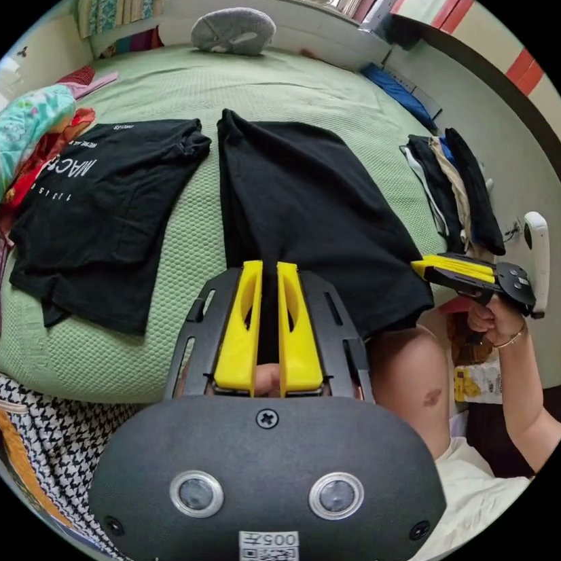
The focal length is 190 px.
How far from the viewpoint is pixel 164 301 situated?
0.203 metres

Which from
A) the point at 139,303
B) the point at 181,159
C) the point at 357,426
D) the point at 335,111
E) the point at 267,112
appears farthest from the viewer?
the point at 335,111

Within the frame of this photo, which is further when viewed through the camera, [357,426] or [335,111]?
[335,111]

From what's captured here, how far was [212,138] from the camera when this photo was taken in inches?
10.42

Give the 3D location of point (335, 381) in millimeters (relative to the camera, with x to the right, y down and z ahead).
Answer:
(21, 38, 65)

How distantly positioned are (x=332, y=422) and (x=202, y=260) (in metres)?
0.223

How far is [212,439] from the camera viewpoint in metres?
0.041

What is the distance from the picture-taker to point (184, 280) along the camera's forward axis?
0.708ft

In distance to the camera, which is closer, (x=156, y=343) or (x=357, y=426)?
(x=357, y=426)

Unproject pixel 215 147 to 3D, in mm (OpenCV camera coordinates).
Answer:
(-108, -226, 263)

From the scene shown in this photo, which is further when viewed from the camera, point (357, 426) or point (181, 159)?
point (181, 159)

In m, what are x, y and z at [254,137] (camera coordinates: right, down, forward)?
(-0.043, -0.252, 0.278)

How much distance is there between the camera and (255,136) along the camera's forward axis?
0.906 feet

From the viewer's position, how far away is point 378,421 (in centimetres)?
4.7

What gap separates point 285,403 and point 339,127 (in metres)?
0.578

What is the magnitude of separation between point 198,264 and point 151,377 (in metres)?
0.159

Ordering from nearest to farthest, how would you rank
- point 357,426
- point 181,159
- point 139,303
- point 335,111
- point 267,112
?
point 357,426
point 139,303
point 181,159
point 267,112
point 335,111

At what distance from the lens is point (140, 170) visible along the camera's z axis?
0.200 metres

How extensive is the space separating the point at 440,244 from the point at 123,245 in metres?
0.624

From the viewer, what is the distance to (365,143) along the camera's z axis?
39.9 cm

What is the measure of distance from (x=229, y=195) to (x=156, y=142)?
0.552 feet

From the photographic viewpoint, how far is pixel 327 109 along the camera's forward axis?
406 millimetres

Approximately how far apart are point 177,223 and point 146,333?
0.147 metres
